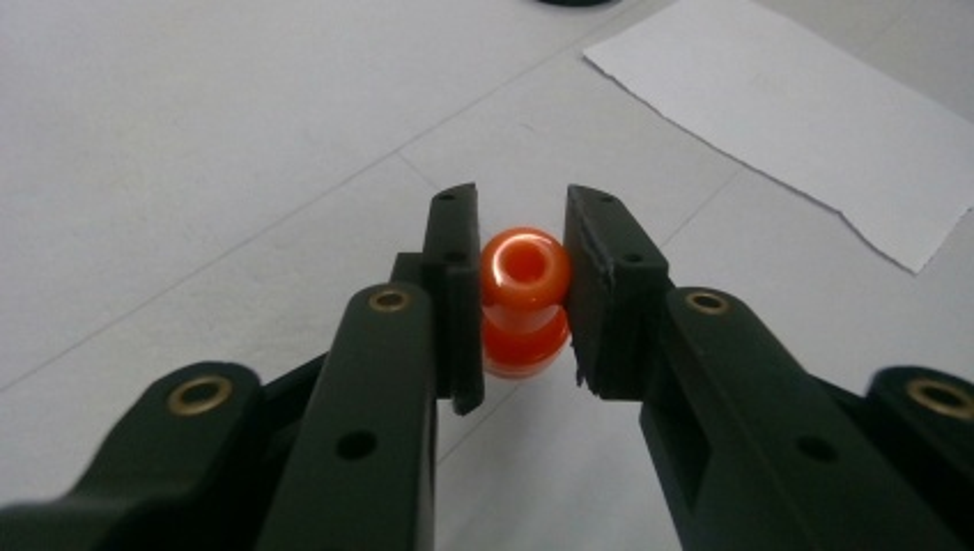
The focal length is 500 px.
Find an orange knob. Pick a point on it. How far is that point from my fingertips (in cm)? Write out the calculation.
Where the fingertips would meet: pixel (509, 254), depth: about 10.8 cm
Orange knob: pixel (524, 267), depth: about 10.7 cm
Forward = object depth - fingertip depth = 10.7 - 10.8 = -0.1 cm
Right of the fingertips: about 0.3 cm
Down from the fingertips: about 0.3 cm
Straight-line distance = sqrt(forward^2 + right^2 + down^2) = sqrt((-0.1)^2 + 0.3^2 + 0.3^2) = 0.4 cm
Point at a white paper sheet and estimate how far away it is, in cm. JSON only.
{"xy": [738, 74], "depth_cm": 21.7}
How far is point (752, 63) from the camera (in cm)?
22.1
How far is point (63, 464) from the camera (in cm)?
12.0
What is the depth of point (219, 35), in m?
0.20
